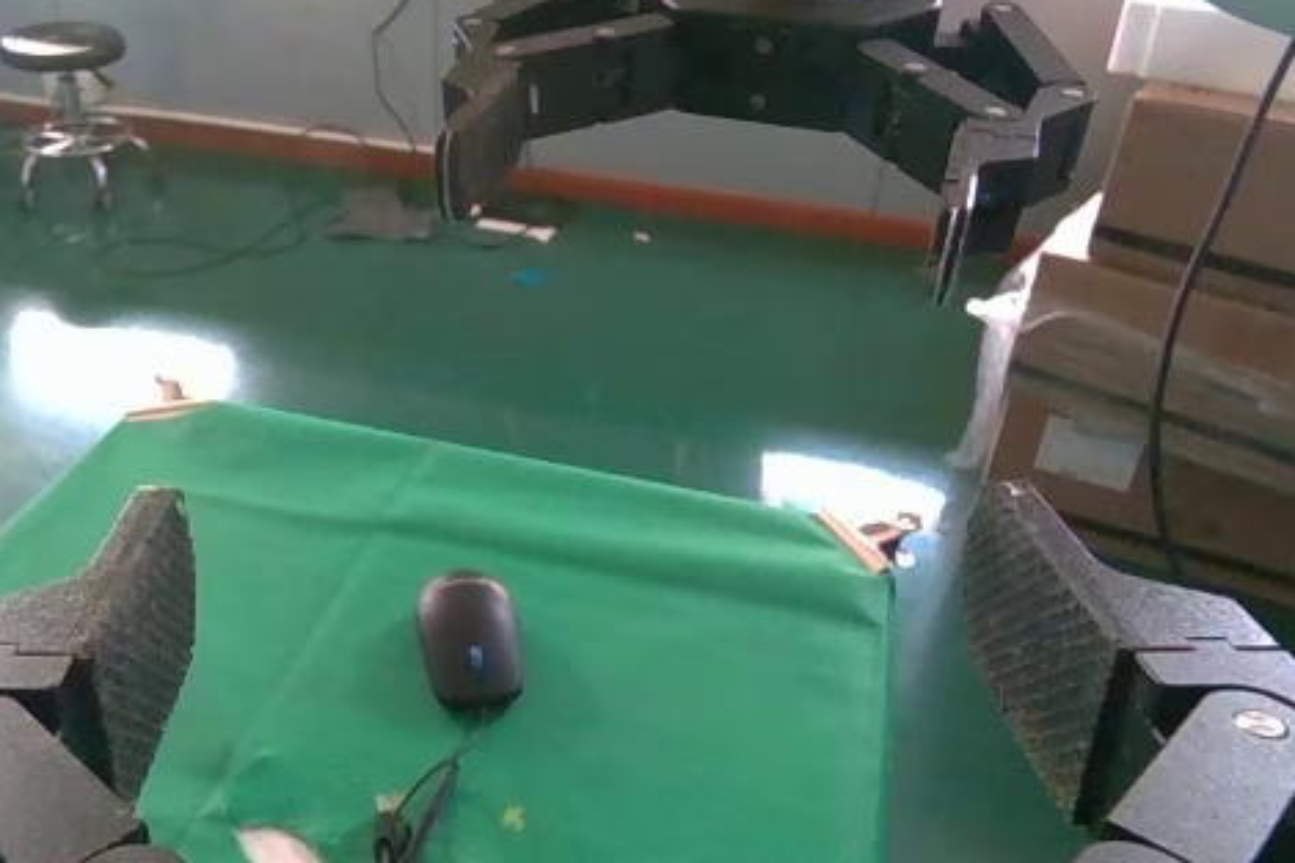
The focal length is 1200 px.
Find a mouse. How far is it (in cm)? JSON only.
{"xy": [467, 621], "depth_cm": 66.9}
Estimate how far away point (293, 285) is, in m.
2.537
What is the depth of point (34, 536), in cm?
78.2
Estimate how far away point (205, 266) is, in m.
2.588
